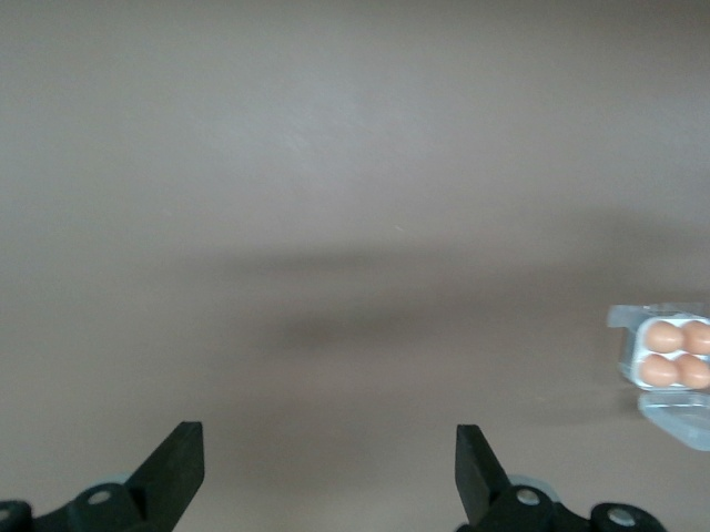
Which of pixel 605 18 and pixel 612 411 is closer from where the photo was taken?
pixel 605 18

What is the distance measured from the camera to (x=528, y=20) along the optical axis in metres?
0.495

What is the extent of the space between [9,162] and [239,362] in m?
0.351

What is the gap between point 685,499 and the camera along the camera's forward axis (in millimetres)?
643

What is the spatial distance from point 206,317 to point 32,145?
0.904 ft

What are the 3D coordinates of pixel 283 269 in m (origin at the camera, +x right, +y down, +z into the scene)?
(-0.093, -0.001, 0.533)

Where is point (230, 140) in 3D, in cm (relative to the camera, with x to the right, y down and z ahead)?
(-14.9, -15.2, 49.8)

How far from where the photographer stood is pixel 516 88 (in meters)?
0.509

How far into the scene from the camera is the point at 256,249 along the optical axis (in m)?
0.526

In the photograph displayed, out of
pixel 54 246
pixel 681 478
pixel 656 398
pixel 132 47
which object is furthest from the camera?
pixel 681 478

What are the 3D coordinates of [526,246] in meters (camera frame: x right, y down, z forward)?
(0.215, -0.031, 0.549)

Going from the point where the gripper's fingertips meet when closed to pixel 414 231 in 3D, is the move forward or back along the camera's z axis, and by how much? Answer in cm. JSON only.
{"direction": "forward", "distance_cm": 37.1}

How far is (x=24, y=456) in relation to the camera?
55.7 centimetres

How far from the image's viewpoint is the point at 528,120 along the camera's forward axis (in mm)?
517

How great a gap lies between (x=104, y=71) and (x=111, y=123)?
5.5 cm

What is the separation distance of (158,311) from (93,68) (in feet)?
0.940

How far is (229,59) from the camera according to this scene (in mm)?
481

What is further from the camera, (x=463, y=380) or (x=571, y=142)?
(x=463, y=380)

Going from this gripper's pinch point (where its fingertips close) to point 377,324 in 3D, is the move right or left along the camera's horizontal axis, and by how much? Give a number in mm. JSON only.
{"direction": "right", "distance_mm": 35}

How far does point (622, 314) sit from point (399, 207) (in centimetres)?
33.6

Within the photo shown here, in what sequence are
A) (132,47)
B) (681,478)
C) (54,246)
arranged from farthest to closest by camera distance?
(681,478) > (54,246) > (132,47)

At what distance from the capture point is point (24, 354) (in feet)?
1.743

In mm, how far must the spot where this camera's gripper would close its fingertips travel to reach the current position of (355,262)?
380

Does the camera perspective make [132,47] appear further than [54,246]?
No

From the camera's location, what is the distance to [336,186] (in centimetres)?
51.7

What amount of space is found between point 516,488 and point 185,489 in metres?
0.100

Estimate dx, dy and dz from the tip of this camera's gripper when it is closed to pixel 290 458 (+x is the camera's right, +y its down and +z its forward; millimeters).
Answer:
(-83, 194, 421)
